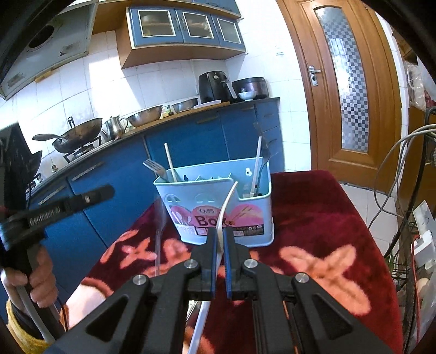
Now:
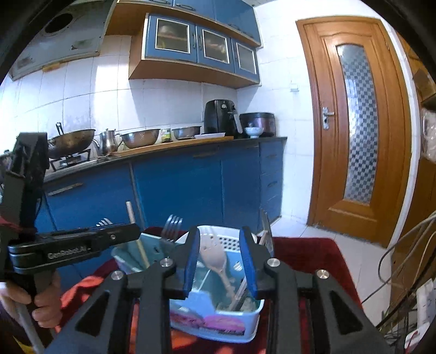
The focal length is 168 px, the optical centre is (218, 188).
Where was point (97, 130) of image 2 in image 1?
[103, 119]
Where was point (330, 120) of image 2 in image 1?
[318, 77]
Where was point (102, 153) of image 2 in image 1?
[111, 138]
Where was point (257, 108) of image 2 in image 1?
[247, 74]
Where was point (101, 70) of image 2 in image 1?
[93, 67]
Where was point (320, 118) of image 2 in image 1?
[308, 76]
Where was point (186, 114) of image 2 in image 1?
[181, 90]
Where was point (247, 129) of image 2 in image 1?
[241, 94]
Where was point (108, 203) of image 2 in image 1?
[129, 175]
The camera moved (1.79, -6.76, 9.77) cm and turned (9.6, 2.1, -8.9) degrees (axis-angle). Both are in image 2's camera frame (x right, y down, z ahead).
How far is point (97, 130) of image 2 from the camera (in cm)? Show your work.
In image 1: (103, 119)
Lens distortion: too large to triangulate
Estimated depth ≈ 81.7 cm
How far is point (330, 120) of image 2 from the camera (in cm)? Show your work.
In image 1: (318, 77)
Lens distortion: too large to triangulate
Estimated depth ≈ 101.1 cm
